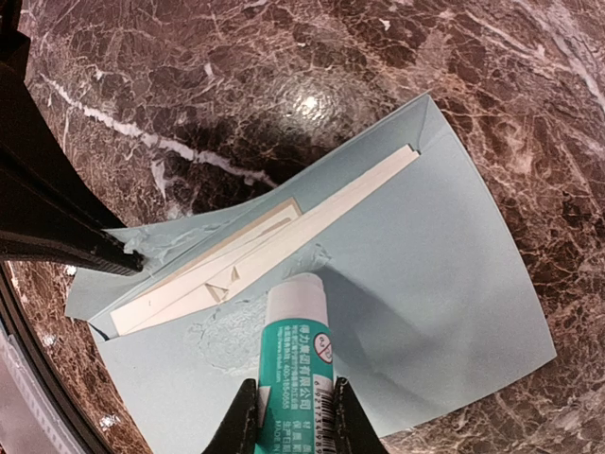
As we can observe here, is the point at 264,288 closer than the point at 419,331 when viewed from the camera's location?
No

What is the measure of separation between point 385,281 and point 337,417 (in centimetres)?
5.4

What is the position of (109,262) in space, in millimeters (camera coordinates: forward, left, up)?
(91, 58, -11)

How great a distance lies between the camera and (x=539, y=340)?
91mm

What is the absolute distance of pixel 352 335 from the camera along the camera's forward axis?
0.380 ft

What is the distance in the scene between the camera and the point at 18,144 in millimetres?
62

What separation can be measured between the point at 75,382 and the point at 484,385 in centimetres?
26.5

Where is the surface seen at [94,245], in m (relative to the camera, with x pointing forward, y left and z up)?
(0.084, 0.060, -0.005)

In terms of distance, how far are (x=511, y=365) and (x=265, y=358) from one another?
0.091m

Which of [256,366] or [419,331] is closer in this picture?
[419,331]

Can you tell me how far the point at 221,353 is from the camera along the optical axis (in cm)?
13.7

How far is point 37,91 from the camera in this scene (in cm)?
20.2

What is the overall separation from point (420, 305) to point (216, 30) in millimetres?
150

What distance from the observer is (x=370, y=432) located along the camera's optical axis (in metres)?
0.062

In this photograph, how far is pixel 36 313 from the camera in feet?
0.682

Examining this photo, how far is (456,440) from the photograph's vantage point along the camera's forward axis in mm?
102

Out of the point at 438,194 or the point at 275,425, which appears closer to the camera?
the point at 275,425

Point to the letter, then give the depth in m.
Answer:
(312, 222), 0.120 m

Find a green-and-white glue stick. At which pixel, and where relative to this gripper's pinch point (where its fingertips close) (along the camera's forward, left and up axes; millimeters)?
(298, 340), offset (-3, -1, 19)
